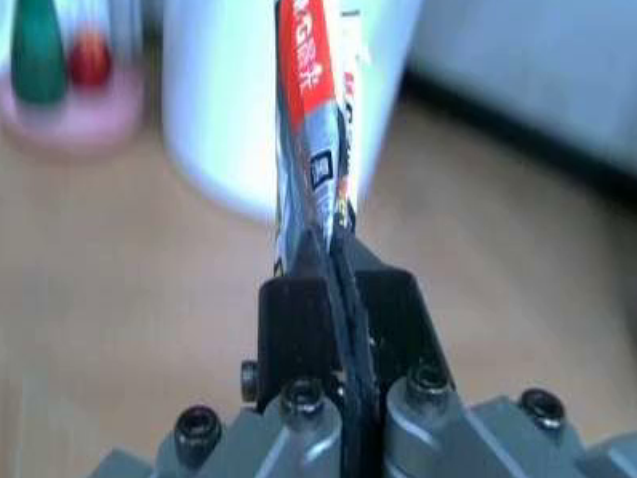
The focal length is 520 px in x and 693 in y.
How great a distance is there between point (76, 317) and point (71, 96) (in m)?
0.355

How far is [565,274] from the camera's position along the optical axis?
80.0cm

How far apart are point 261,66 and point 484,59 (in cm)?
58.5

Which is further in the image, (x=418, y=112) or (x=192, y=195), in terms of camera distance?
(x=418, y=112)

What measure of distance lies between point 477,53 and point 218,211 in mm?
623

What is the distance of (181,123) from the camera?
0.708 meters

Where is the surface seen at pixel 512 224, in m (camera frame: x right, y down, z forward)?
(0.306, -0.017, 0.857)

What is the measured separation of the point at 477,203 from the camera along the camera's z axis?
87.1 cm

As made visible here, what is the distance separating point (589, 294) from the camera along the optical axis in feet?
2.563

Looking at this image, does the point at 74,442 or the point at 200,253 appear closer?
the point at 74,442

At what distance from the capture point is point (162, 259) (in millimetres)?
601

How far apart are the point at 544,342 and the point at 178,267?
46.3cm

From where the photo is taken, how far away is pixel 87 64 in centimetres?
76.4

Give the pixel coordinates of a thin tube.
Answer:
(316, 107)

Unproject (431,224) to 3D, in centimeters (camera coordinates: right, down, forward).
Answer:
(16.6, -1.6, 79.7)

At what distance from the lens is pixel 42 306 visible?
51.2 centimetres

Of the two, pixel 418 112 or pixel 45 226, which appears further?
pixel 418 112

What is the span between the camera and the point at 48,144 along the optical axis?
68.3 centimetres
